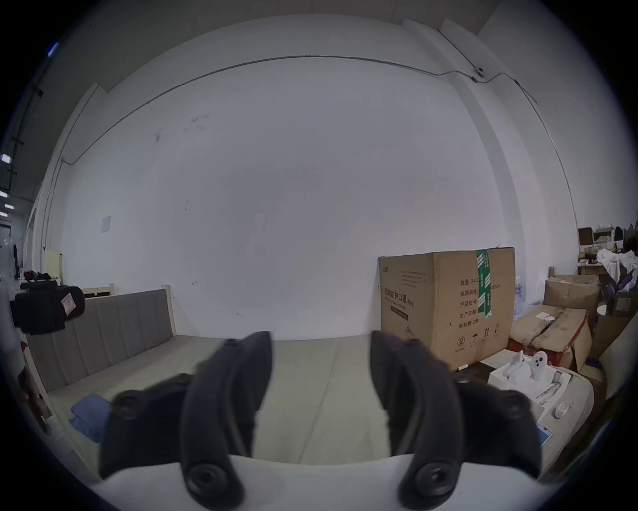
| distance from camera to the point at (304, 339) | 112.5 cm |
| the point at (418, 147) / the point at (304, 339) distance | 164.2 cm |
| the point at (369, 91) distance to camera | 122.0 cm |
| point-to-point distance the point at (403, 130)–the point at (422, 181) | 47.4 cm |
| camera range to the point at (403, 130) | 120.6 cm |
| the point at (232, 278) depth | 114.5 cm |
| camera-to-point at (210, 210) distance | 116.1 cm |
